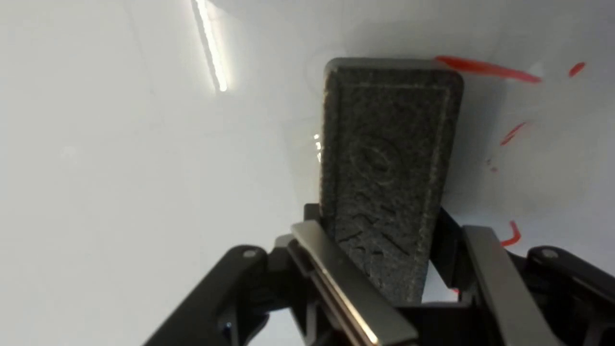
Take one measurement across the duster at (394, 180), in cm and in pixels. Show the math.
Real size ≈ 4.9 cm
Edge pixels: (321, 175), (444, 184)
Apparent size = √((444 - 321)² + (184 - 175)²) = 123 px
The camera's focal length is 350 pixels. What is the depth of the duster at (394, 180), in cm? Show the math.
Distance = focal length × real size / apparent size = 350 × 4.9 / 123 = 13.9 cm
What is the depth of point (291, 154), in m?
0.185
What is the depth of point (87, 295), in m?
0.240
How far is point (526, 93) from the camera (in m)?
0.147
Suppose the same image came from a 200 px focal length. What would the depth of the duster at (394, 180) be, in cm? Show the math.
Distance = focal length × real size / apparent size = 200 × 4.9 / 123 = 8.0 cm
